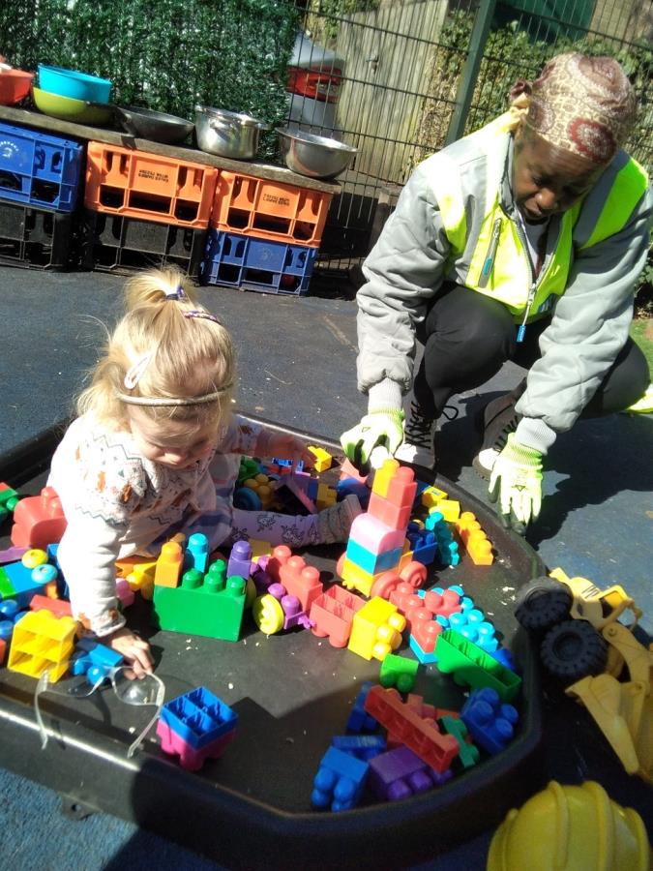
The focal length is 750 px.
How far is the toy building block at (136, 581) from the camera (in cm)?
138.1
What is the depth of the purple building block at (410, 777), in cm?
107.5
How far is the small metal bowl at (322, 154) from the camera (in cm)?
352.7
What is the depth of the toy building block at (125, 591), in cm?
134.2
